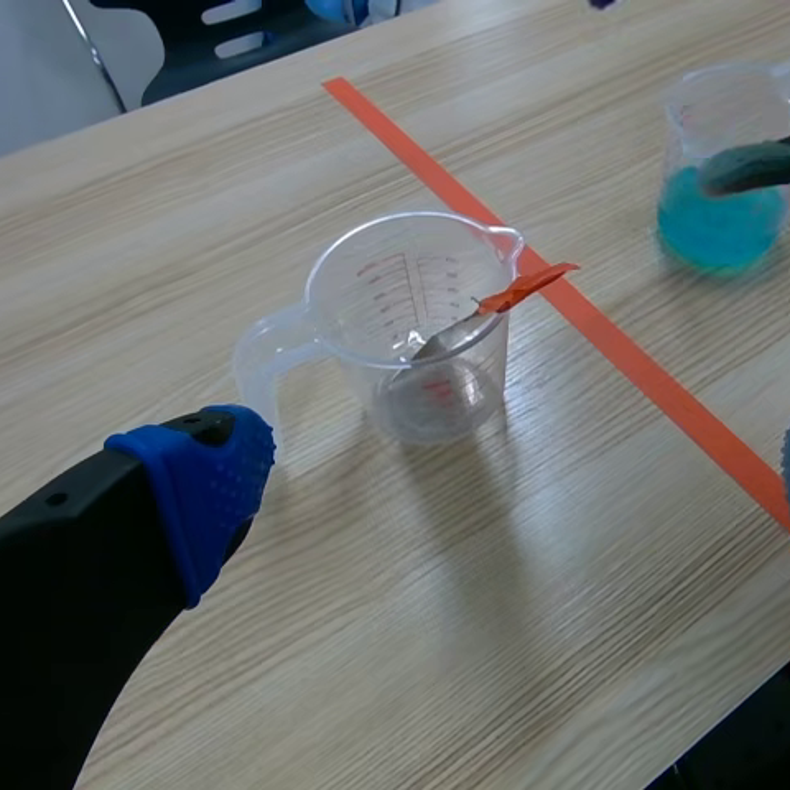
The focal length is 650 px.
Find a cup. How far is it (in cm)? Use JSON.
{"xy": [404, 275], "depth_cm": 33.4}
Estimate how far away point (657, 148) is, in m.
0.471
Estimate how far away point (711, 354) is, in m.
0.361
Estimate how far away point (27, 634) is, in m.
0.067
